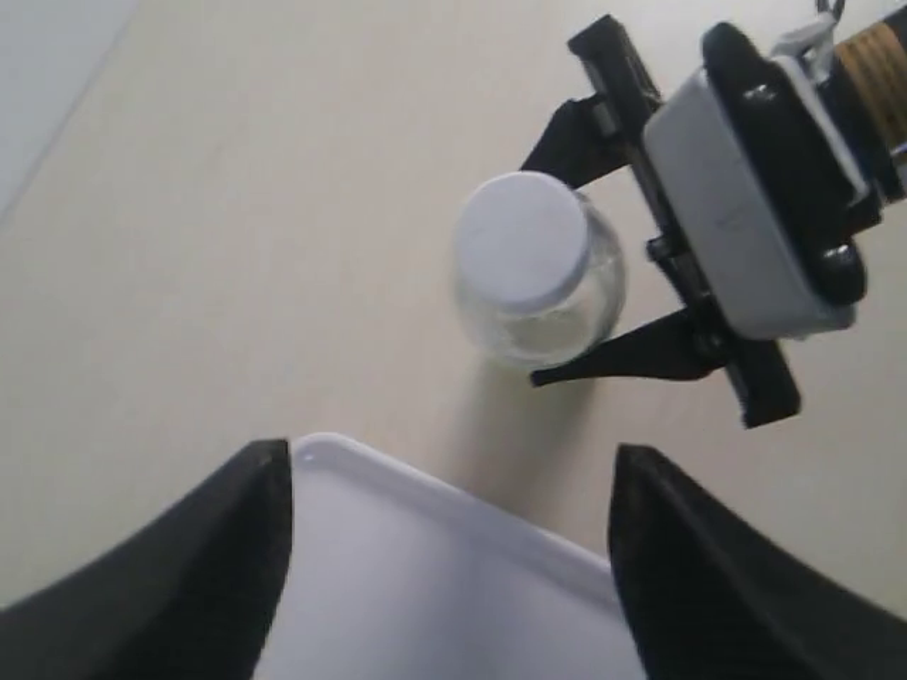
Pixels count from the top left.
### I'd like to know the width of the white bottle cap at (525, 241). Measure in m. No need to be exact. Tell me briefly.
In reality, the white bottle cap at (525, 241) is 0.04 metres wide.

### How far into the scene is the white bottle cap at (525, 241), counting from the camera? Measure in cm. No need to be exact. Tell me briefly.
The range from the camera to the white bottle cap at (525, 241) is 19 centimetres.

